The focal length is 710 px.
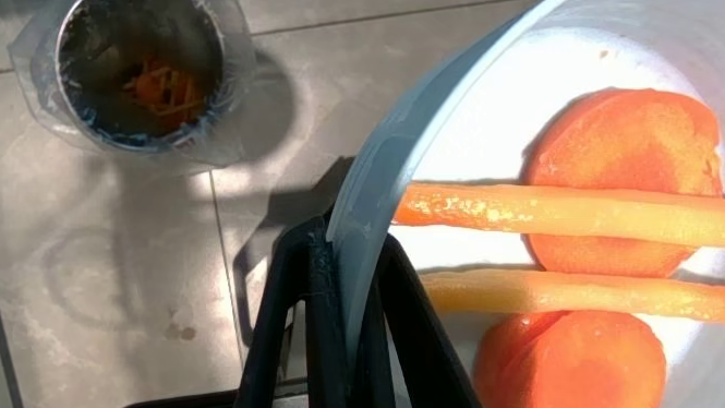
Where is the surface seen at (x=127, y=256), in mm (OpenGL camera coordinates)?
(-375, -83, -1093)

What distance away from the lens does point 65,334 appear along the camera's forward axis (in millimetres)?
1088

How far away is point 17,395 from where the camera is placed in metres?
1.084

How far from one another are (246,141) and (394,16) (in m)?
0.294

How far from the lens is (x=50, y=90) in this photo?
781 mm

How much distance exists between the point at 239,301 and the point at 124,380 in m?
0.233

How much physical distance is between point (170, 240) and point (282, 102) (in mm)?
280

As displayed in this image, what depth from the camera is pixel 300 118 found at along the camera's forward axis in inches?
44.28

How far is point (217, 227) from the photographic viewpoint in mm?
1120

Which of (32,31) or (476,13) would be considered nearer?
(32,31)

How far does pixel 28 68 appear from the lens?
79.8 cm

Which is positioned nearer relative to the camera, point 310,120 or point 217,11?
point 217,11

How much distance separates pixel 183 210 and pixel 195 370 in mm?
271

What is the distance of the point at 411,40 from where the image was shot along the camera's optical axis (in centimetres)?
114.7

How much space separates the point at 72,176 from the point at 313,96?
15.42 inches

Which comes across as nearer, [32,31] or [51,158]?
[32,31]

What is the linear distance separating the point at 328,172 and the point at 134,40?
0.369 metres

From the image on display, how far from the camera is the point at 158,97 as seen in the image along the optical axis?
1.002 meters

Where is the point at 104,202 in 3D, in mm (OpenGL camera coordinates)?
(-403, 4, -1074)

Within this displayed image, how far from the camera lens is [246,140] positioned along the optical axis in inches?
43.61

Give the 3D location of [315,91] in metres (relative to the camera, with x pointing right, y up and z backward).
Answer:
(-0.076, 0.173, -1.125)
